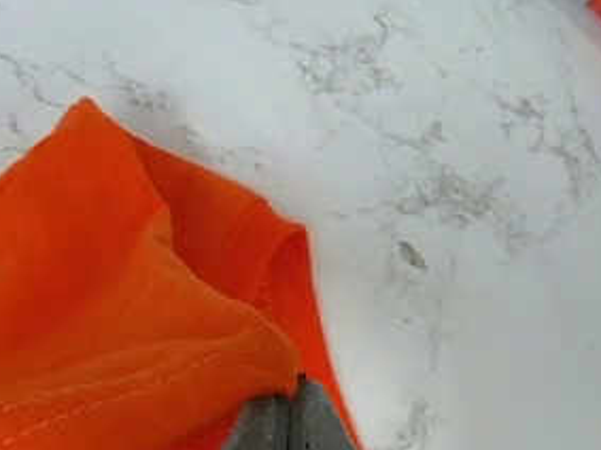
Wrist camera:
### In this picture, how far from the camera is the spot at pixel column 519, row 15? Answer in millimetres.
It's 336 millimetres away.

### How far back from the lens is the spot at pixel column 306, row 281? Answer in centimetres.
The depth is 30.3 centimetres.

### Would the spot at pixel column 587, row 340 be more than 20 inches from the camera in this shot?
No

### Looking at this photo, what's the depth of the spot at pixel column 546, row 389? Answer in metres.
Approximately 0.292 metres.

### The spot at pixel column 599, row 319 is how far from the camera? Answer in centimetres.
29.8 centimetres from the camera.

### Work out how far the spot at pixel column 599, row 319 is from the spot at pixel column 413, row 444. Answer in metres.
0.082 metres or so.

